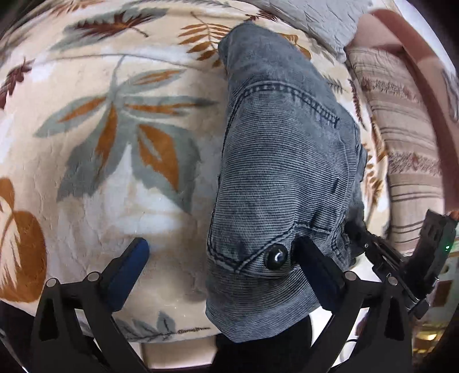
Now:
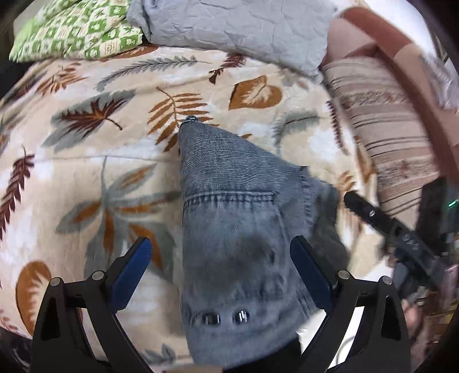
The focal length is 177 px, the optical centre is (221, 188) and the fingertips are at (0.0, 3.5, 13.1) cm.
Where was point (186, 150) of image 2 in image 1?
[246, 43]
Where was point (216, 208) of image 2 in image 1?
[293, 102]
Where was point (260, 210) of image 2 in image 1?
[326, 128]
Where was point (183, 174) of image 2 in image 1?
[241, 64]
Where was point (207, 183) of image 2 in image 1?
[281, 74]
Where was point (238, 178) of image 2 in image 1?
[310, 84]
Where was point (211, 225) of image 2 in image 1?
[289, 119]
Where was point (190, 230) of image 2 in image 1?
[257, 119]
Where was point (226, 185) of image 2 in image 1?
[301, 85]
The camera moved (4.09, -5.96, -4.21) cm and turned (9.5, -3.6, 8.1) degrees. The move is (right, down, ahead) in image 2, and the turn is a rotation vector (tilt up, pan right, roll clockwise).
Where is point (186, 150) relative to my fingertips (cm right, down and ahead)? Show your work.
Match in image 1: (246, 43)
Lens distortion: too large to triangulate
Depth ≈ 16.7 cm
Right of the camera ≈ -3.4 cm
Down from the camera ≈ -3.7 cm
From the fingertips = (right, down, depth) - fingertips = (-3.4, -3.7, 16.7) - (0.0, 3.5, 13.1) = (-3.4, -7.2, 3.6) cm
Would the fingertips close on that exact spot? no
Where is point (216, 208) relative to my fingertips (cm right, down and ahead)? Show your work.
Match in image 1: (293, 102)
Lens distortion: too large to triangulate
Depth ≈ 14.0 cm
Right of the camera = (x - centre x) * depth / focal length = (216 - 221) * 14.0 / 177 = -0.4 cm
Down from the camera = (y - centre y) * depth / focal length = (208 - 188) * 14.0 / 177 = 1.6 cm
From the fingertips = (right, down, depth) - fingertips = (-0.4, 1.6, 14.0) - (0.0, 3.5, 13.1) = (-0.4, -1.9, 0.9) cm
Would the fingertips close on that exact spot? maybe
